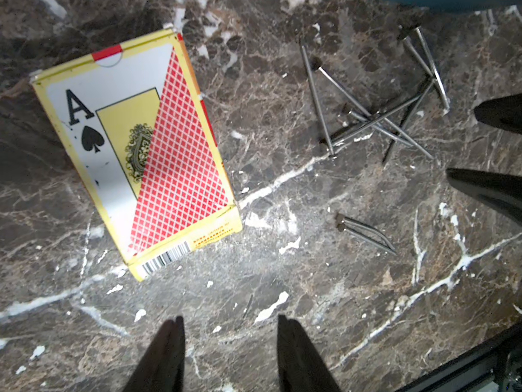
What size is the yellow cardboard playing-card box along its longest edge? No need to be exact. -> ~10 centimetres
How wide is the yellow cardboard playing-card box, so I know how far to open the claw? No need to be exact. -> ~6 centimetres
